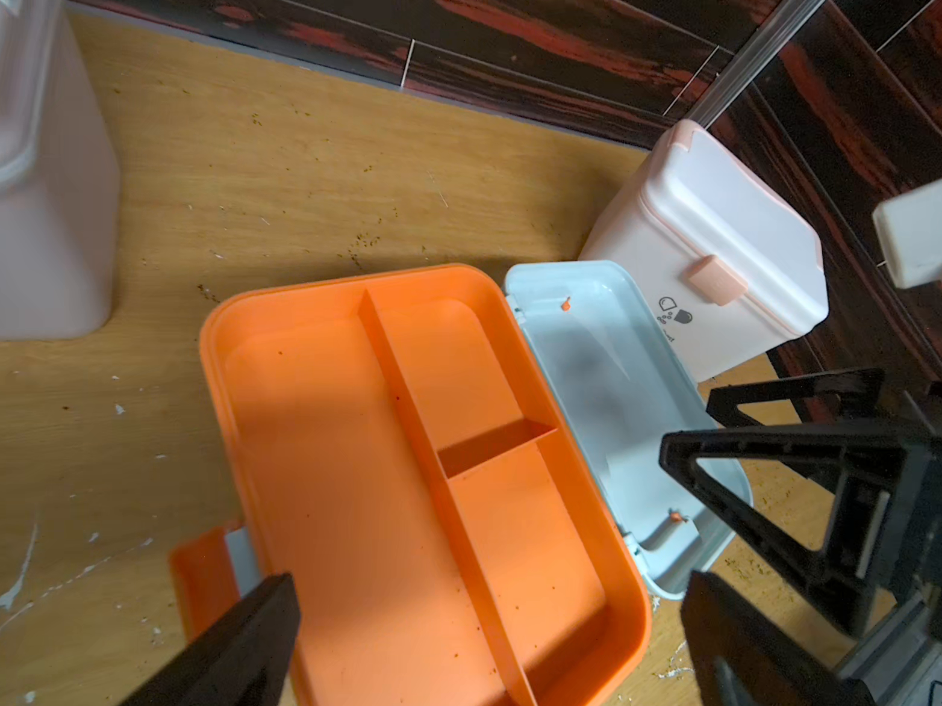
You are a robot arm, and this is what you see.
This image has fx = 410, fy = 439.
**Which is nearer to the fingertips of the gripper, the lid near (x=703, y=194) or the orange tray near (x=422, y=498)?**
the orange tray

